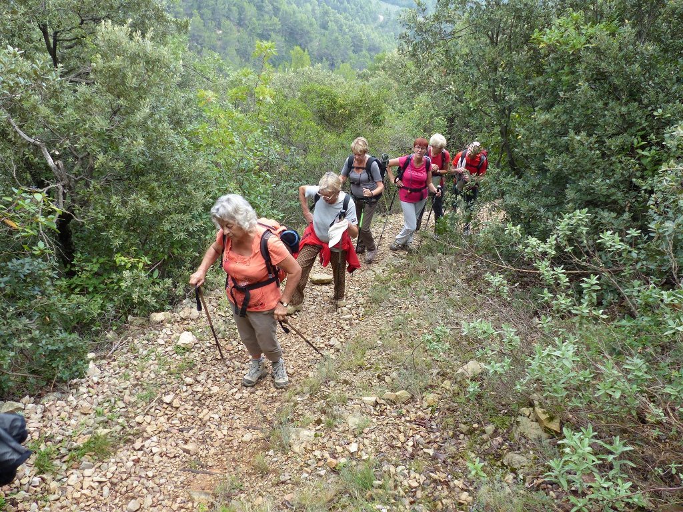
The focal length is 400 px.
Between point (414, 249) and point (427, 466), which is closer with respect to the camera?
point (427, 466)

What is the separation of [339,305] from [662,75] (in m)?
4.43

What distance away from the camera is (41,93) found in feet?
17.8

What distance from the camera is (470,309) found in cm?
461

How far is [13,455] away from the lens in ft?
6.95

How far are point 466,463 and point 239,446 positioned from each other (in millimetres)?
2044

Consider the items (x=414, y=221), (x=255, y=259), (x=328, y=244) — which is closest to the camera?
(x=255, y=259)

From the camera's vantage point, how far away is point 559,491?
2.68 metres

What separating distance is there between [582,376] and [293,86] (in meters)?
16.4

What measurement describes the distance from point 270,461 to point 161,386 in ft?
5.49

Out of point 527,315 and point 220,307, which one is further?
point 220,307

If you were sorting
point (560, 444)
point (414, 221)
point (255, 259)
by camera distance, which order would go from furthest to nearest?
point (414, 221) > point (255, 259) > point (560, 444)

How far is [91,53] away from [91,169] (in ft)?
11.7

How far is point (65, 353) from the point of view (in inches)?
170

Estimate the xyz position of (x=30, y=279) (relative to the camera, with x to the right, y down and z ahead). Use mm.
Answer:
(-3337, 247, 4312)

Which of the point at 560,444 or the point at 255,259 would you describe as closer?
the point at 560,444

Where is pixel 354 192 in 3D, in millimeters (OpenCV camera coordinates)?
(202, -987, 6230)

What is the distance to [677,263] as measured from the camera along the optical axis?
306cm

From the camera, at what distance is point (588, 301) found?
2863 mm

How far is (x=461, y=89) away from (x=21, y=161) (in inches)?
256

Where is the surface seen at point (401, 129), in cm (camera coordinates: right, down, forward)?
(191, -404, 1284)

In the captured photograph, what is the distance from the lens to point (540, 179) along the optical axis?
4801 millimetres

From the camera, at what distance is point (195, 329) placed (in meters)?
5.27
